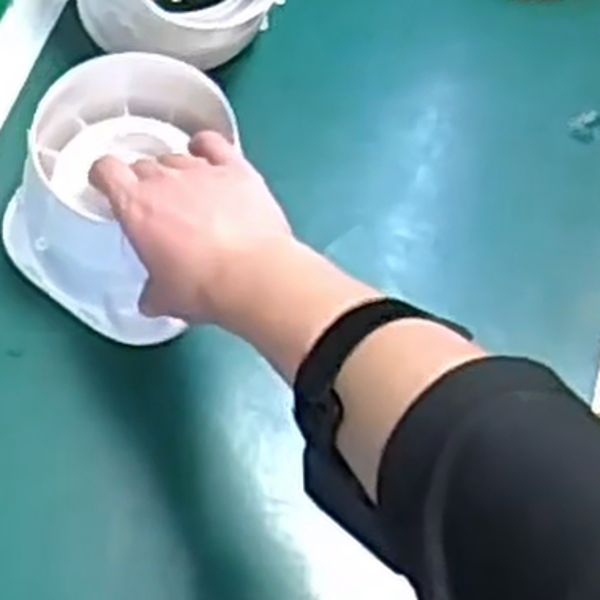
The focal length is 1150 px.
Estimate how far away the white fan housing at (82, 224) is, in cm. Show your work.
Edges: (157, 53), (81, 324)
Actual size ≈ 16.2 cm
Size in pixels = √((157 − 81)² + (324 − 53)²) = 281 px
Distance from the camera = focal length × actual size ÷ size in pixels = 1150 × 16.2 ÷ 281 = 66.3 cm
